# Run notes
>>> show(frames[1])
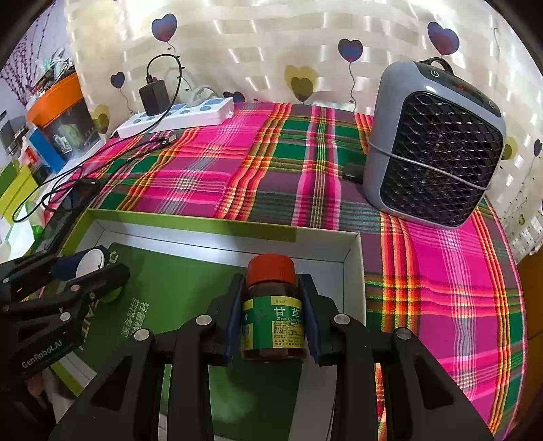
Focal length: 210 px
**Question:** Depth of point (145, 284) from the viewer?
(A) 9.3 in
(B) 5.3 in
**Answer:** B

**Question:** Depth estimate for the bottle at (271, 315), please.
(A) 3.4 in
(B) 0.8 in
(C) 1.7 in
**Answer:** A

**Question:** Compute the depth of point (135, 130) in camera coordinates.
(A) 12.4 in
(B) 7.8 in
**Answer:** A

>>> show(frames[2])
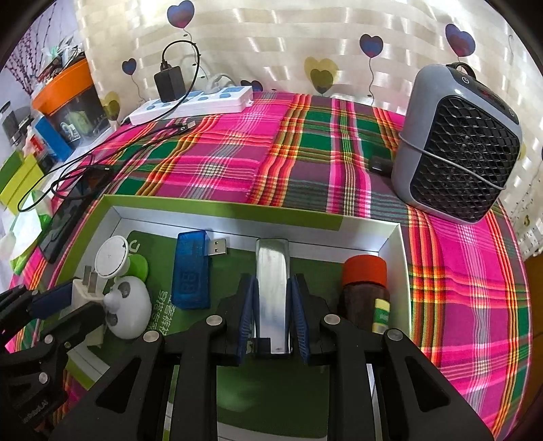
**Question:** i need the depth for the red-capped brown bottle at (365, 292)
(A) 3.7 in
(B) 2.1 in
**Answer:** A

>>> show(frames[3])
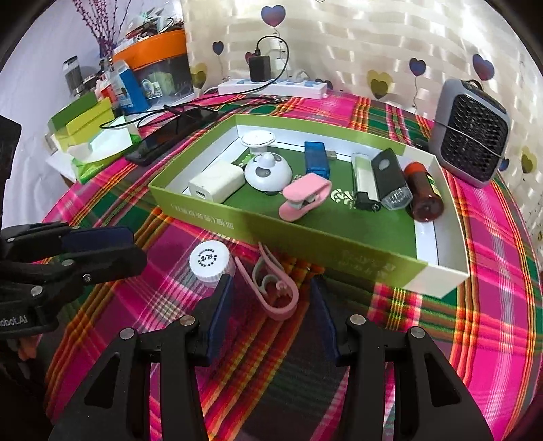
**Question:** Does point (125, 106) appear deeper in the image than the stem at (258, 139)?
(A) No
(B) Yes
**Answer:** B

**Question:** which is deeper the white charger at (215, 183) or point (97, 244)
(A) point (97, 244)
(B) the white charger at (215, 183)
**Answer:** B

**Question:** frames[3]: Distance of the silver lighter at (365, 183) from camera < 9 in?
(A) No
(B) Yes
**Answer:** B

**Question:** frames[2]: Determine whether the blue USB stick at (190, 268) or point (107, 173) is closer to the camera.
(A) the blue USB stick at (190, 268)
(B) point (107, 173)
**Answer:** A

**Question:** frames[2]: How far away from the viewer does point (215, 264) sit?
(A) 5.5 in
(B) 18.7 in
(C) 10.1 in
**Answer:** A

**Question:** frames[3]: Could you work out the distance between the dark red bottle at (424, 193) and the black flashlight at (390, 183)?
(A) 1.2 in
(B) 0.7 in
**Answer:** A

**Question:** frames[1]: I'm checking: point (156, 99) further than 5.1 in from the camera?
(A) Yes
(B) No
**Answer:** A

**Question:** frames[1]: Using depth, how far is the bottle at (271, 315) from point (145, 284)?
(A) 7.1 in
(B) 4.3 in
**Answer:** B

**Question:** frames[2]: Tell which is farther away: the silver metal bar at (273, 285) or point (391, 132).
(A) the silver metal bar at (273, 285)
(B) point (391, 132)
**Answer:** B

